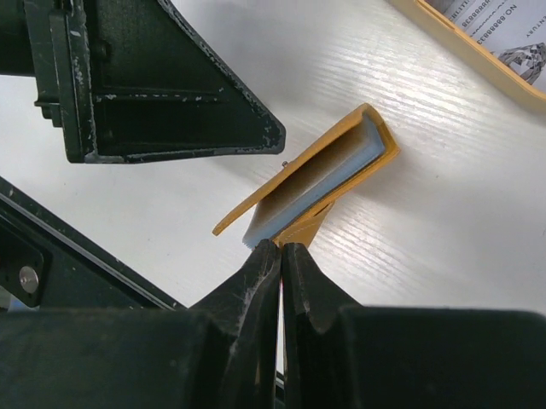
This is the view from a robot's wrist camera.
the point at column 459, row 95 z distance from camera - 8.5 in
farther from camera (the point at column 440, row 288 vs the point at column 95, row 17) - the point at column 440, row 288
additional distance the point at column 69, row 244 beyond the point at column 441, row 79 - 6.6 in
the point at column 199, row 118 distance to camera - 6.0 in
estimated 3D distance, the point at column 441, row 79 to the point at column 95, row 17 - 7.4 in
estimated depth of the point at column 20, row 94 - 15.3 in
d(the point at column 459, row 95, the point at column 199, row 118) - 6.2 in
